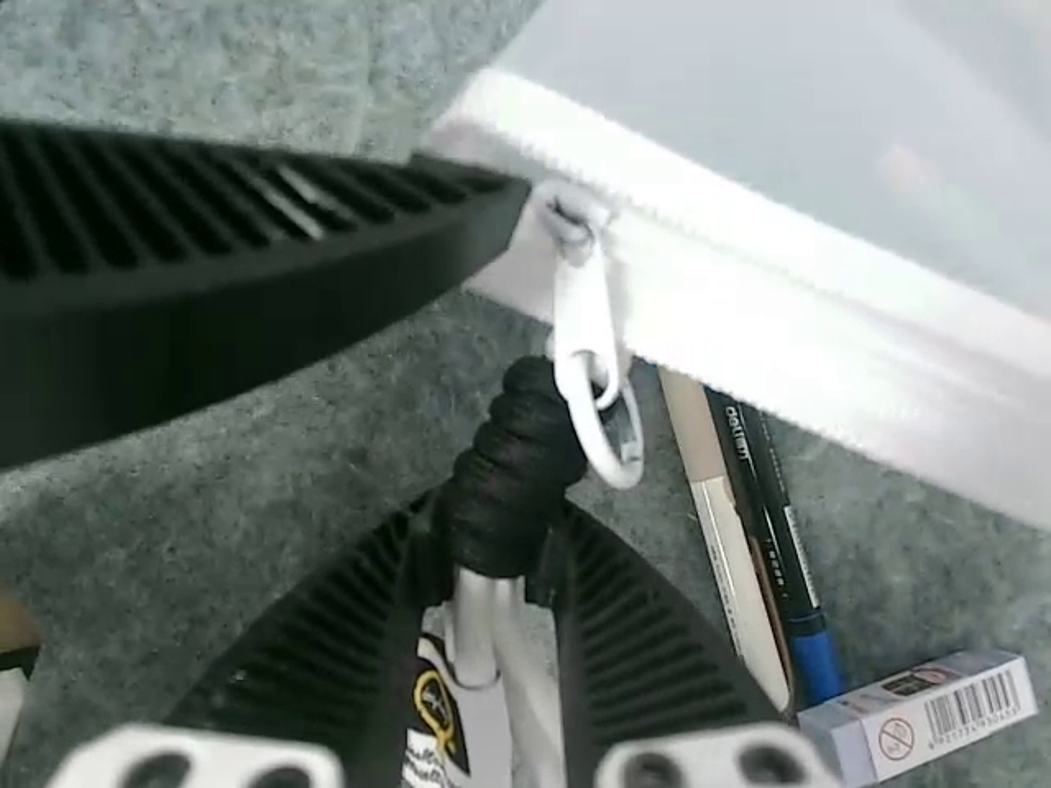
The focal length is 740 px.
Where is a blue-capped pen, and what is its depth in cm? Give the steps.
Pixel: (752, 468)
Edges: (756, 548), (797, 535)
Size in the image = sqrt((797 - 756)**2 + (548 - 535)**2) = 43 px
Actual size ~ 1.1 cm
Distance from the camera = focal length * actual size / size in the image = 740 * 1.1 / 43 = 18.9 cm
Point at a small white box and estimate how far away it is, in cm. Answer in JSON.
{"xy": [884, 729], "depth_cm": 17.9}
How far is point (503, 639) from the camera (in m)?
0.12
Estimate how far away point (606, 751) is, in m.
0.08
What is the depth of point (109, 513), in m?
0.20
